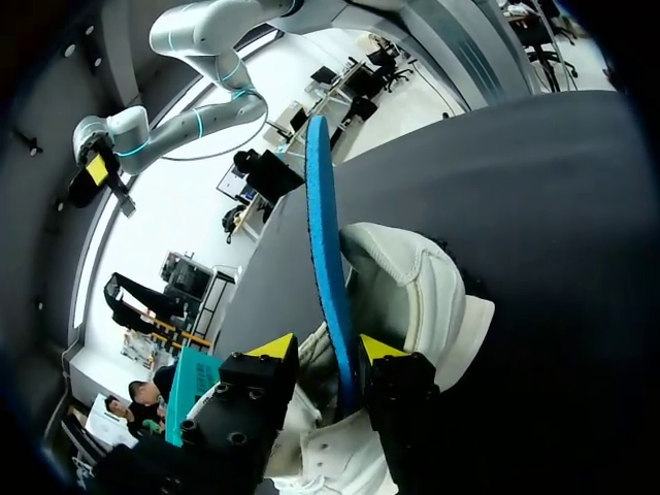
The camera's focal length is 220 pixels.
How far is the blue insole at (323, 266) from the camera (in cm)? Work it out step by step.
Physical size ≈ 1.3 cm
Endpoints: (314, 268), (341, 265)
Apparent size = √((341 − 314)² + (268 − 265)²) = 27 px
Distance from the camera = focal length × physical size ÷ apparent size = 220 × 1.3 ÷ 27 = 10.6 cm
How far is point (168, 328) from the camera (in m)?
1.78
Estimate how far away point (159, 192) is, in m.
2.22
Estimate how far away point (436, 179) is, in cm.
24.1
